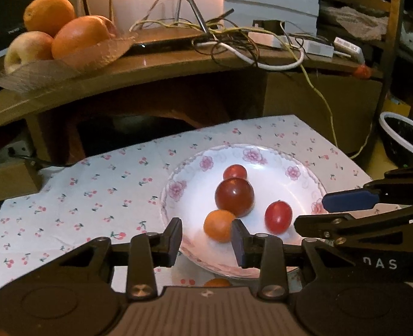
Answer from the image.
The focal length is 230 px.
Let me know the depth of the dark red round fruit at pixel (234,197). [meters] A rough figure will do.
Close to 0.22 meters.
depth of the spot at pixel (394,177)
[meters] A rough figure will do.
I'd say 0.14 meters.
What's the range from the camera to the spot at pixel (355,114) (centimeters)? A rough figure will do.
I'd say 50 centimeters.
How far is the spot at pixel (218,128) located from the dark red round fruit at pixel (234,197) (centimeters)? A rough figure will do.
Roughly 18 centimeters.
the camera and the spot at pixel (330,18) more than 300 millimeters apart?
yes
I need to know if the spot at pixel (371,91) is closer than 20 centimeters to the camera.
no
